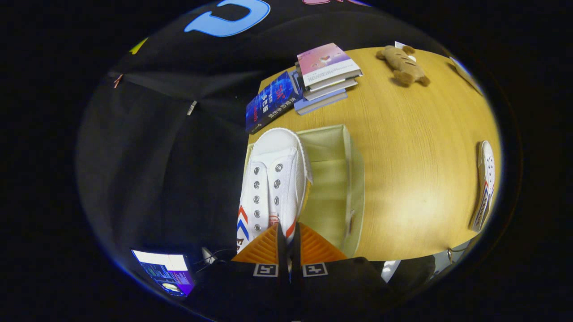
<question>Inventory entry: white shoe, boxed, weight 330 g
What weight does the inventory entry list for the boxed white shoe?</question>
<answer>The listed weight is 330 g.</answer>
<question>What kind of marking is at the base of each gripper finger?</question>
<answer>A black-and-white square marker</answer>
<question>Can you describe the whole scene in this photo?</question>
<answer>A fisheye view shows a gripper over a light wooden table, with a white lace-up style shoe at a pale green open box. A stack of books, a brown plush toy and another white shoe are also on the table. Dark fabric and a lit screen are visible to the left.</answer>
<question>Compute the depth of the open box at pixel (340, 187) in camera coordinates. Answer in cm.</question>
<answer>about 33.4cm</answer>
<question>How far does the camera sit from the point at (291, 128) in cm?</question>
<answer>about 46.8cm</answer>
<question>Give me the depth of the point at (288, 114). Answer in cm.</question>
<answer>about 49.0cm</answer>
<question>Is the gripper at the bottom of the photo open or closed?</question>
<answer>The gripper is nearly closed, with only a narrow gap between its fingers.</answer>
